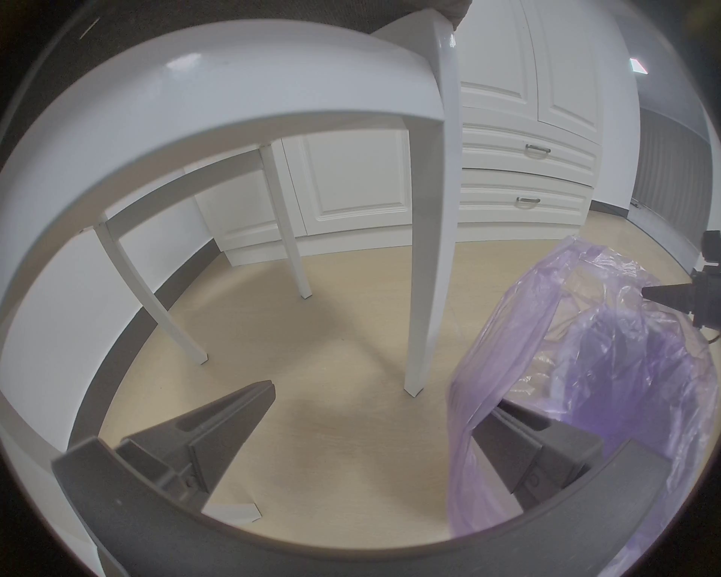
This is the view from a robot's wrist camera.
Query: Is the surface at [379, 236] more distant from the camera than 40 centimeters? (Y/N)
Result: Y.
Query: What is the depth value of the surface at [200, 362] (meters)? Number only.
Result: 0.381
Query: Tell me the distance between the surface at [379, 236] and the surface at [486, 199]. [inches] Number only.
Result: 15.5
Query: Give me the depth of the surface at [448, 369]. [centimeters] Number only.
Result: 32.1
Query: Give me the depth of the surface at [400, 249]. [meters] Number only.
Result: 0.676
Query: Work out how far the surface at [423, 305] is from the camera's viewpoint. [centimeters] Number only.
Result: 16.5
